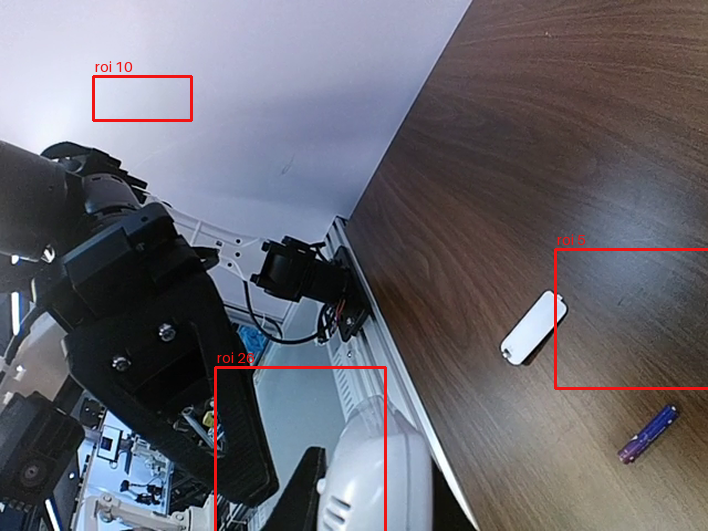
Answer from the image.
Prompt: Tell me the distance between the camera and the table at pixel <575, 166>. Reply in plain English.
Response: From where the picture was taken, the table at pixel <575, 166> is about 27.5 cm away.

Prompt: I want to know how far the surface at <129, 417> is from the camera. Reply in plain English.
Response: The picture puts the surface at <129, 417> at a depth of 10.1 cm.

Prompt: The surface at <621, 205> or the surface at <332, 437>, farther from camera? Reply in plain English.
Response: Ranking the surface at <621, 205> and the surface at <332, 437> by depth, the farther comes out as the surface at <332, 437>.

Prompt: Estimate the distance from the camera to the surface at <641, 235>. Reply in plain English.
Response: The distance between the camera and the surface at <641, 235> comes out to 20.5 cm.

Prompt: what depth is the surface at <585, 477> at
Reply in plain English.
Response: In this image, the depth of the surface at <585, 477> is roughly 18.1 cm.

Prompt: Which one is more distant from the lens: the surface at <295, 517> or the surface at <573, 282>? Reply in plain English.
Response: As for the surface at <295, 517> and the surface at <573, 282>, the farther away is the surface at <573, 282>.

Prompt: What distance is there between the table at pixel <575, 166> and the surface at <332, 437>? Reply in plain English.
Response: Measured point to point, the table at pixel <575, 166> and the surface at <332, 437> are 43.7 cm apart.

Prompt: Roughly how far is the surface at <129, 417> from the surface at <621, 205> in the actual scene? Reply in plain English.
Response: The 3D distance between the surface at <129, 417> and the surface at <621, 205> comes to 30.9 cm.

